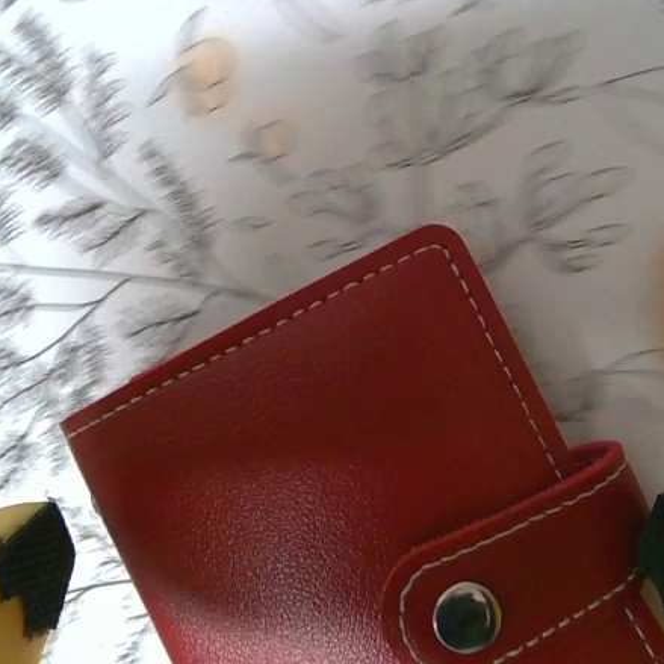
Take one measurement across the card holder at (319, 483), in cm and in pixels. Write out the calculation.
Actual size ~ 7.6 cm
Edge pixels: (161, 639), (563, 438)
Size in pixels = sqrt((563 - 161)**2 + (639 - 438)**2) = 449 px
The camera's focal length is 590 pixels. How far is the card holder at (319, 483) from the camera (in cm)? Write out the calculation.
Depth = focal length * actual size / size in pixels = 590 * 7.6 / 449 = 10.0 cm
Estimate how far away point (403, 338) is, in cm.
9.5
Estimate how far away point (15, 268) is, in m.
0.129
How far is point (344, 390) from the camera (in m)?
0.096
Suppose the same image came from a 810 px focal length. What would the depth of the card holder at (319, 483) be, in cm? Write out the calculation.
Depth = focal length * actual size / size in pixels = 810 * 7.6 / 449 = 13.7 cm
